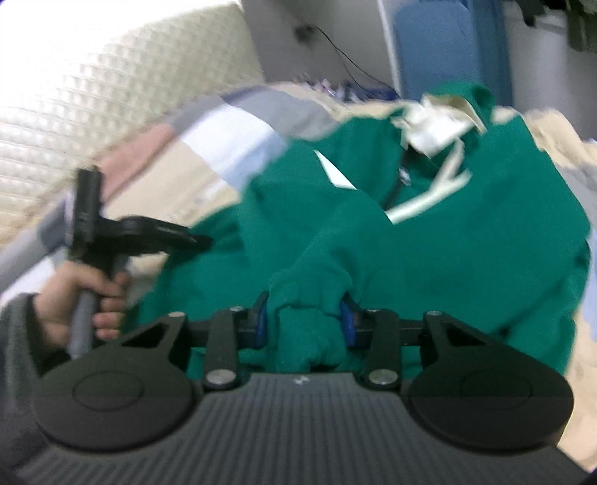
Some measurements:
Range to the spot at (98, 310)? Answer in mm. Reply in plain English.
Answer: Seen from the camera, the spot at (98, 310) lies at a depth of 208 mm.
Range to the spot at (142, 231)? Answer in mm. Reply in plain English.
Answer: Seen from the camera, the spot at (142, 231) lies at a depth of 245 mm.
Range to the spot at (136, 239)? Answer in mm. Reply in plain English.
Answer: Seen from the camera, the spot at (136, 239) lies at a depth of 247 mm.
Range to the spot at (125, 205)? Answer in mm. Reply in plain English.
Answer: Seen from the camera, the spot at (125, 205) lies at a depth of 493 mm.
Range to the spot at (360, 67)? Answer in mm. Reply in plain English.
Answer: Seen from the camera, the spot at (360, 67) lies at a depth of 1215 mm.
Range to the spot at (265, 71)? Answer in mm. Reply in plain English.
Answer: Seen from the camera, the spot at (265, 71) lies at a depth of 1095 mm.
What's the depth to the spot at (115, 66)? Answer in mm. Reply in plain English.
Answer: The scene depth at the spot at (115, 66) is 600 mm.
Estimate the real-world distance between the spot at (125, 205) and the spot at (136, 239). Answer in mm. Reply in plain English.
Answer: From the spot at (125, 205) to the spot at (136, 239) it is 323 mm.
